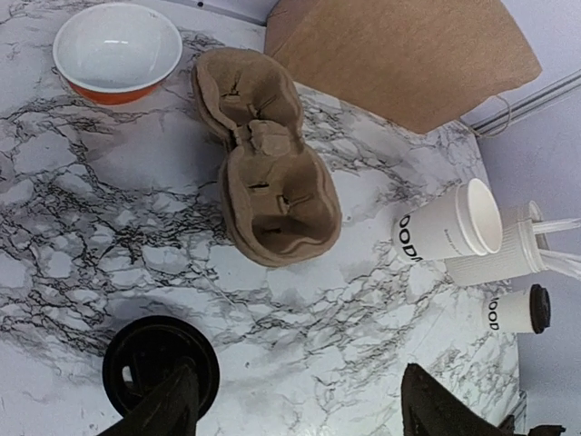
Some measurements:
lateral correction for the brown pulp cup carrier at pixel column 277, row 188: left
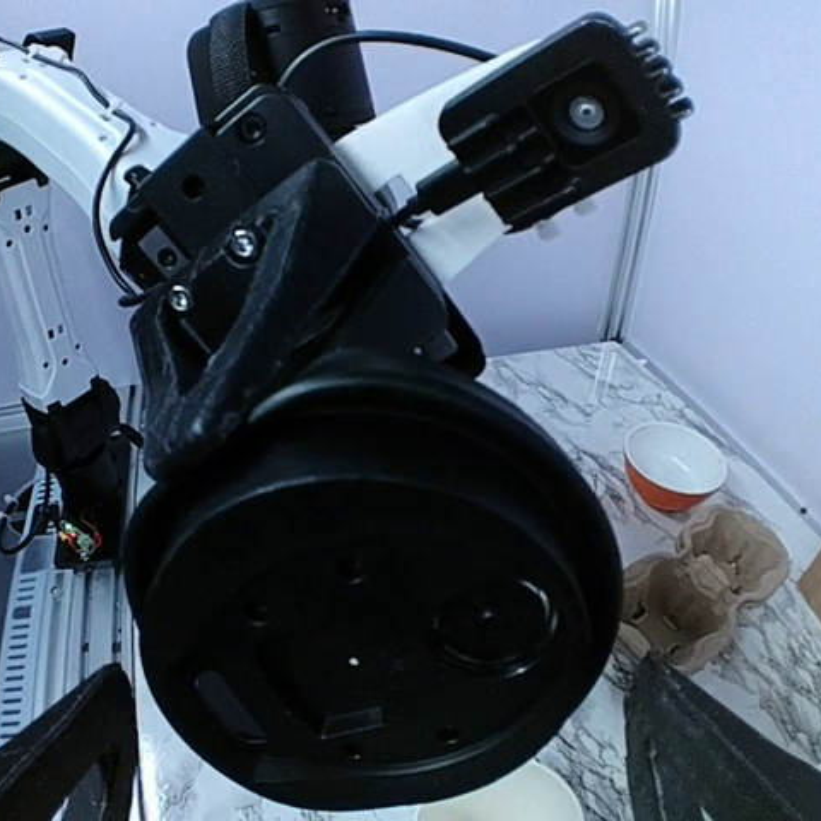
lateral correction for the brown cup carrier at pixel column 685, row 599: right
